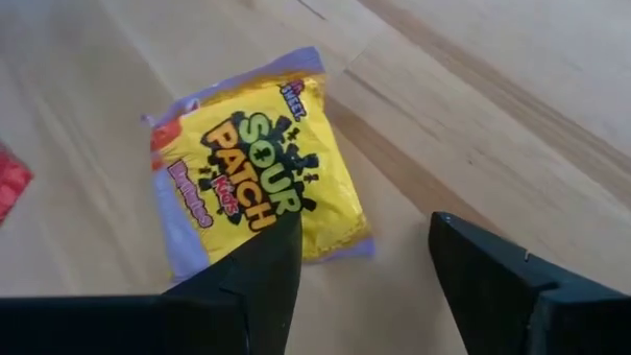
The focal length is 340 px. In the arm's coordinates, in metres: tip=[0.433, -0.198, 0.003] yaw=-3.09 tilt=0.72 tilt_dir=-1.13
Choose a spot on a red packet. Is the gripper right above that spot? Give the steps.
Red packet: pixel (15, 173)
Going straight down, the gripper lands at: (373, 225)
Gap right in the image ≈ -0.184 m
Gap up in the image ≈ 0.032 m
Image right, in the arm's axes = (cos(yaw), sin(yaw)) = (cos(-3.09), sin(-3.09)) = (-0.999, -0.052)
Image up, in the arm's axes = (-sin(yaw), cos(yaw)) = (0.052, -0.999)
Move = gap right × image right + gap up × image up = -0.184 × (-0.999, -0.052) + 0.032 × (0.052, -0.999) = (0.185, -0.022) m
Target = tip + move = (0.433, -0.198) + (0.185, -0.022) = (0.618, -0.220) m
Length of the move = √(0.185² + (-0.022)²) = 0.186 m
Lined up (within 0.02 m)? 0.186 ≥ 0.02, so no
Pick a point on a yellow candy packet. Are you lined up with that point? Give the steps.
Yellow candy packet: pixel (248, 166)
Going straight down, the gripper lands at: (373, 225)
Gap right in the image ≈ -0.037 m
Gap up in the image ≈ 0.018 m
Image right, in the arm's axes = (cos(yaw), sin(yaw)) = (cos(-3.09), sin(-3.09)) = (-0.999, -0.052)
Image up, in the arm's axes = (-sin(yaw), cos(yaw)) = (0.052, -0.999)
Move = gap right × image right + gap up × image up = -0.037 × (-0.999, -0.052) + 0.018 × (0.052, -0.999) = (0.038, -0.016) m
Target = tip + move = (0.433, -0.198) + (0.038, -0.016) = (0.471, -0.214) m
Length of the move = √(0.038² + (-0.016)²) = 0.041 m
Lined up (within 0.02 m)? 0.041 ≥ 0.02, so no
